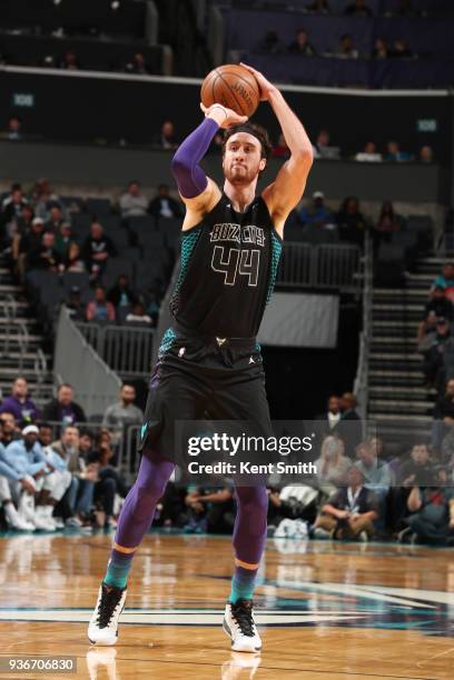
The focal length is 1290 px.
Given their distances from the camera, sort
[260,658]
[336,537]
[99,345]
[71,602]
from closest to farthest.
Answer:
[260,658] → [71,602] → [336,537] → [99,345]

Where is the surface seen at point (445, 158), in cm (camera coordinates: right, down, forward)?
(491, -409, 2908)

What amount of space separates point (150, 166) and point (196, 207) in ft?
74.3

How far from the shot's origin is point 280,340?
23.0m

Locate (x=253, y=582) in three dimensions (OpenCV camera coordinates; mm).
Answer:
(127, 1177, 6266)

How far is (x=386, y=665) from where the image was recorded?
530 cm

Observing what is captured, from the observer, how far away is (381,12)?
30.9 metres

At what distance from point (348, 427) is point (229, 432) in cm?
1017

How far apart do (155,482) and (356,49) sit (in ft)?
83.9

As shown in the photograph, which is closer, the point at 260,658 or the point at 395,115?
the point at 260,658

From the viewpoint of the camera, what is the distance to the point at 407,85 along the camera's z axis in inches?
1168

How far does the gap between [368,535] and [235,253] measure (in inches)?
442

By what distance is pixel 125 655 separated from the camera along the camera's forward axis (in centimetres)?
553

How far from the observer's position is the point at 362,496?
1677 cm

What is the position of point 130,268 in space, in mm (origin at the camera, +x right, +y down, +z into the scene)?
(-1790, -1335, 24078)

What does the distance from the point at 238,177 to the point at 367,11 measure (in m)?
25.4

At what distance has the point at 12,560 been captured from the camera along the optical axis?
1077cm

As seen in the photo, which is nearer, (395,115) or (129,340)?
(129,340)

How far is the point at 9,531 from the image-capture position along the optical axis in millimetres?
15711

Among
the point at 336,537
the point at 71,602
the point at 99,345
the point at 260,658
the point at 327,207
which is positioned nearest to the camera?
the point at 260,658

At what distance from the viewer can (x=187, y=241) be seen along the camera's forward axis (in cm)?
616

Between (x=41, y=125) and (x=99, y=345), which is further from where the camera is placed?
(x=41, y=125)

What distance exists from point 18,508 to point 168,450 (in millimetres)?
10588
